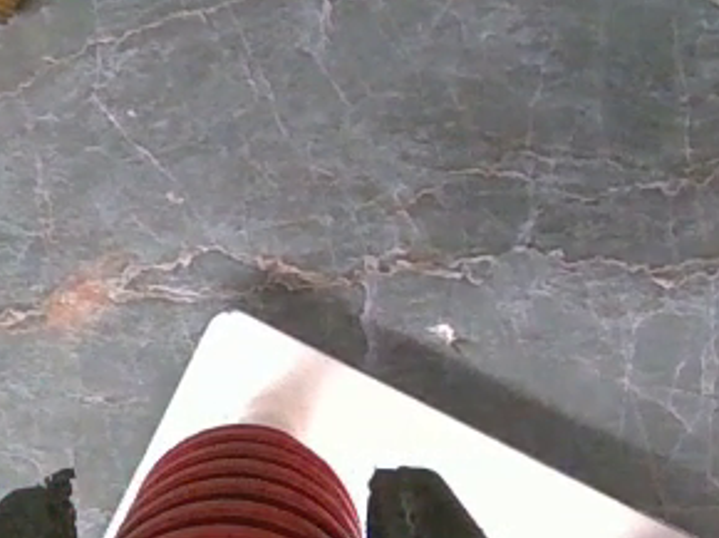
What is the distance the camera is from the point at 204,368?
194 millimetres

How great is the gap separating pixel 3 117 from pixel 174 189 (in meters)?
0.04

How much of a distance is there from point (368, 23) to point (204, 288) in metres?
0.07

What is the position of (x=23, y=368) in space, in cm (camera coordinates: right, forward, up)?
(-7.2, 20.0, -2.2)

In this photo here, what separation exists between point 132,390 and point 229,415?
2.4 centimetres

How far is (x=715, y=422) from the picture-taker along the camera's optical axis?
212 mm

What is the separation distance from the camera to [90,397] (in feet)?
0.66

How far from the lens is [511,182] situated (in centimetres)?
21.0

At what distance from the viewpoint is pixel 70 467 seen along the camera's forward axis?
0.20 m

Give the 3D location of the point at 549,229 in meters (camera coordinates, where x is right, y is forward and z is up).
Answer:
(0.039, 0.210, 0.009)

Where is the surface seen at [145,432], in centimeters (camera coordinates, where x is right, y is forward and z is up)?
(-4.5, 20.2, -3.5)

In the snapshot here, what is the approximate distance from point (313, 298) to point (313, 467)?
95 mm

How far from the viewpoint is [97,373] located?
0.20 meters

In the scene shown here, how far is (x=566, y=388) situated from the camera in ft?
0.69

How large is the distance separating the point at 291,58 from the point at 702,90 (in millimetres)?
86

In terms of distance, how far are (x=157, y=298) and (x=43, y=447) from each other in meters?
0.04

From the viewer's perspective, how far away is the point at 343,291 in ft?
0.68

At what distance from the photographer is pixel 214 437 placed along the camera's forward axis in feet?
0.37
